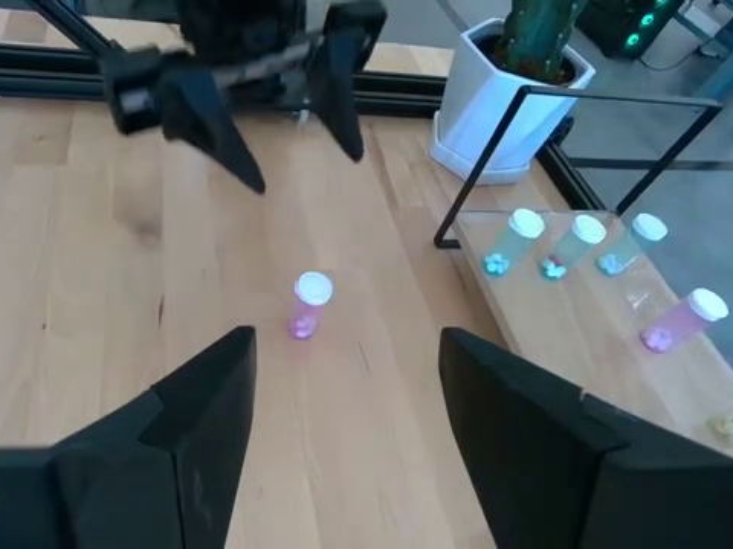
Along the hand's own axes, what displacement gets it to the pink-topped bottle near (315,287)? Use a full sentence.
Measured from the fingertips in gripper coordinates, the pink-topped bottle near (315,287) lies 0.1 in to the right, 3.6 in down and 10.0 in forward.
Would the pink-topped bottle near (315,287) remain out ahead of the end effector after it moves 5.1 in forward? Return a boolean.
true
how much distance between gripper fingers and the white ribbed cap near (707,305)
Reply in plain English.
Straight-line range from the fingertips to the white ribbed cap near (707,305): 15.9 in.
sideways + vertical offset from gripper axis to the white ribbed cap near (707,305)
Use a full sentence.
The in-plane displacement from the gripper axis to the white ribbed cap near (707,305) amounts to 12.0 in to the right and 4.1 in down.
